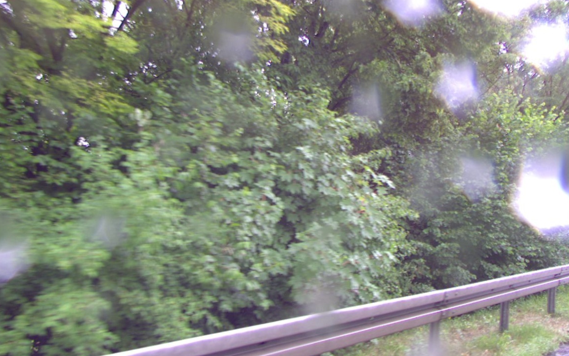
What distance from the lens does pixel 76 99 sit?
7.08 metres

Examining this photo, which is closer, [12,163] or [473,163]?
[12,163]

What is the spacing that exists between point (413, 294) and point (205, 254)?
248 inches

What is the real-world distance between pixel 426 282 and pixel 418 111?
3.06 meters

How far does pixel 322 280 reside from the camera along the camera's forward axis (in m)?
4.87

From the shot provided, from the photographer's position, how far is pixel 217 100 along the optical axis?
4.67 meters

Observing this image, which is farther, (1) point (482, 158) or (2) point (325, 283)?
(1) point (482, 158)

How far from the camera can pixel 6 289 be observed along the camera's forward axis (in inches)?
141

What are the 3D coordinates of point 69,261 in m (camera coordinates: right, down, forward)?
(-1.30, 0.48, 2.82)

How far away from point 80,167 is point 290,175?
8.73 feet

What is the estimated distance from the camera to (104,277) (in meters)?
3.76

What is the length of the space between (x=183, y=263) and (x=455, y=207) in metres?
7.17

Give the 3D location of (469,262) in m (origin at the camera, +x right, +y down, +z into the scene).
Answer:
(3.47, 1.57, 9.74)

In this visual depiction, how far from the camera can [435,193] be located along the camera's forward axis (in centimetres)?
987

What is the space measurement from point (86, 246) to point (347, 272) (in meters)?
3.52

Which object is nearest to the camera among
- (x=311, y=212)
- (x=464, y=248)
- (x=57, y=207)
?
(x=57, y=207)

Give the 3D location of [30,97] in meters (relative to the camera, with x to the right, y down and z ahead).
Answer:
(-3.21, -0.99, 5.95)

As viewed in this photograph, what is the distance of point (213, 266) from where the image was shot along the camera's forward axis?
409 cm

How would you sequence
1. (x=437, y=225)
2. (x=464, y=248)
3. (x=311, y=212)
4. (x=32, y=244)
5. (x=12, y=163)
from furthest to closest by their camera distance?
(x=464, y=248) → (x=437, y=225) → (x=311, y=212) → (x=12, y=163) → (x=32, y=244)

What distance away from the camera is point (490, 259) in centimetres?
1057

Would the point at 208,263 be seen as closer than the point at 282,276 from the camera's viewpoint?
Yes

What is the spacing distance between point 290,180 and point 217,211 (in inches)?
49.3

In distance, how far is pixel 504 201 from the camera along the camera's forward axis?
988 centimetres
